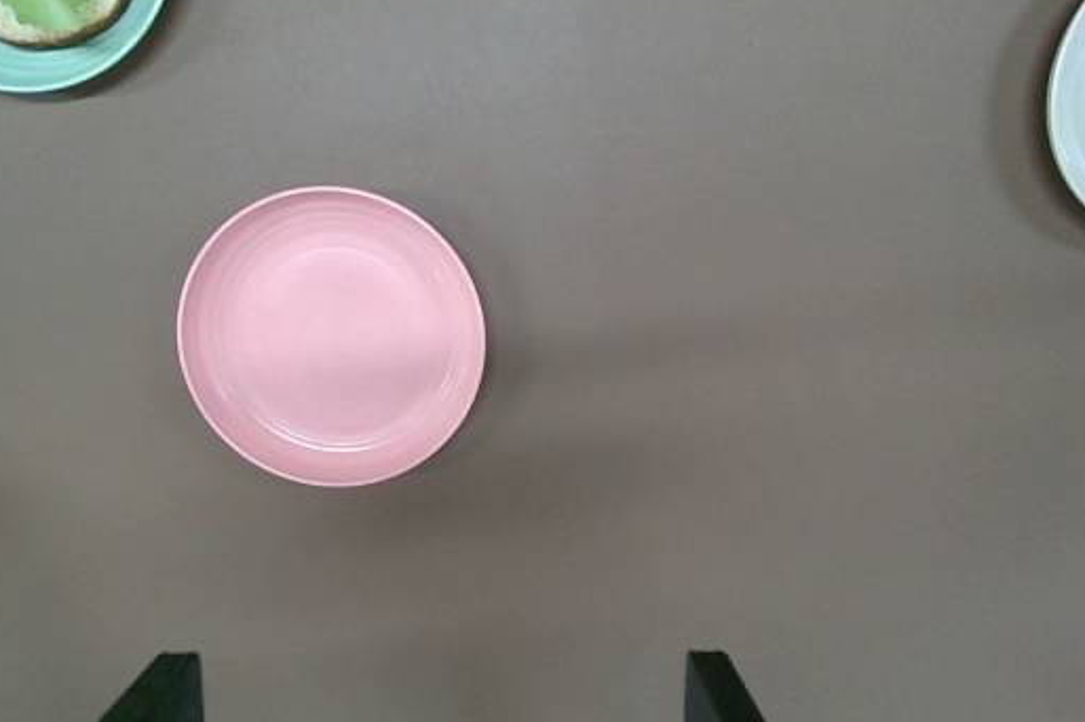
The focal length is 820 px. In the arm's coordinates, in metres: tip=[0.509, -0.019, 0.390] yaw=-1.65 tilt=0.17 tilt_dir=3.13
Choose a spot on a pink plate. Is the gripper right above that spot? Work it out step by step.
Pink plate: pixel (330, 317)
Going straight down, the gripper lands at: (474, 308)
Offset right in the image ≈ -0.096 m
Offset up in the image ≈ -0.009 m
Image right, in the arm's axes = (cos(yaw), sin(yaw)) = (cos(-1.65), sin(-1.65)) = (-0.079, -0.997)
Image up, in the arm's axes = (-sin(yaw), cos(yaw)) = (0.997, -0.079)
Move = offset right × image right + offset up × image up = -0.096 × (-0.079, -0.997) + (-0.009) × (0.997, -0.079) = (-0.001, 0.096) m
Goal = tip + move = (0.509, -0.019) + (-0.001, 0.096) = (0.508, 0.077) m
Length of the move = √((-0.001)² + 0.096²) = 0.096 m
Lined up (within 0.02 m)? 0.096 ≥ 0.02, so no
